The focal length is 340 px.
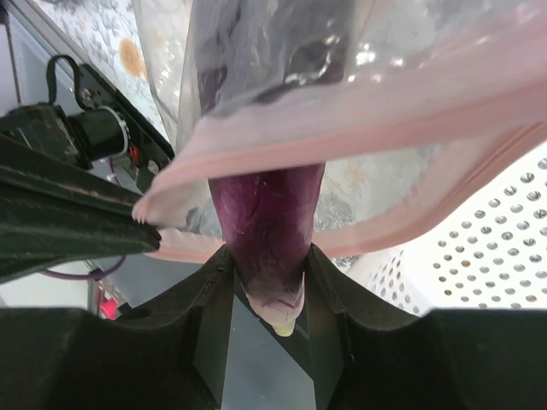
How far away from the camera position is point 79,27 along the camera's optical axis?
423 mm

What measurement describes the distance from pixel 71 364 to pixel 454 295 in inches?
11.11

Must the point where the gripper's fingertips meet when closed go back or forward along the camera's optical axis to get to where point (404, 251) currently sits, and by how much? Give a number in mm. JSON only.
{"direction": "forward", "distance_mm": 109}

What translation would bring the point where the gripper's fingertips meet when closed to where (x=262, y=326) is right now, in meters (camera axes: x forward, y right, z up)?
(0.308, -0.014, -0.142)

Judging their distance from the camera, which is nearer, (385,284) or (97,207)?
(97,207)

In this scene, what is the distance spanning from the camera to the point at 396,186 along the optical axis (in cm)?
25.7

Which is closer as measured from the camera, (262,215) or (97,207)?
(97,207)

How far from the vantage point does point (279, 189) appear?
0.328 ft

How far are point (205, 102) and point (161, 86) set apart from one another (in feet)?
1.05

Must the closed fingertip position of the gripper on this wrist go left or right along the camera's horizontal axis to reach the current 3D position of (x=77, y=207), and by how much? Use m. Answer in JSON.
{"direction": "left", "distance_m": 0.047}

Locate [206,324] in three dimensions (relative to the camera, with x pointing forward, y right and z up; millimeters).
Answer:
(82, -16, -28)

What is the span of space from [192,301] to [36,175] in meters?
0.05

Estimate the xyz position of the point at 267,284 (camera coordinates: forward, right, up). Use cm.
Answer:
(13.0, -0.3, -2.9)

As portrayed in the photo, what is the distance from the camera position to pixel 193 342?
70 millimetres

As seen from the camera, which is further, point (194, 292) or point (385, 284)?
point (385, 284)

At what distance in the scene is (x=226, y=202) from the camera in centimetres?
10.7

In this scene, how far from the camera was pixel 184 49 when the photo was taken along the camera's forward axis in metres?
0.33

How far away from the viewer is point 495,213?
217mm

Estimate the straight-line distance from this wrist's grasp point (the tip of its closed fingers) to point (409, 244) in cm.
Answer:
15.2

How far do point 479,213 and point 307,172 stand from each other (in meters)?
0.18

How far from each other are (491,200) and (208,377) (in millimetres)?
212

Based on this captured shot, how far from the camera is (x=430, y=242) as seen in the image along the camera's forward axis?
0.827ft

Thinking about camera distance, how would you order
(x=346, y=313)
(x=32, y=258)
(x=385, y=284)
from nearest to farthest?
(x=346, y=313), (x=32, y=258), (x=385, y=284)

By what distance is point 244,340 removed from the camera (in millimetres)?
505

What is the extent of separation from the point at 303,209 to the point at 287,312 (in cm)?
5.6

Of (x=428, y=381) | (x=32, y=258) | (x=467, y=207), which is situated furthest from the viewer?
(x=467, y=207)

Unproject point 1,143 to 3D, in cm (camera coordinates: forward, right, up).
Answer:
(7.7, -6.3, 1.5)
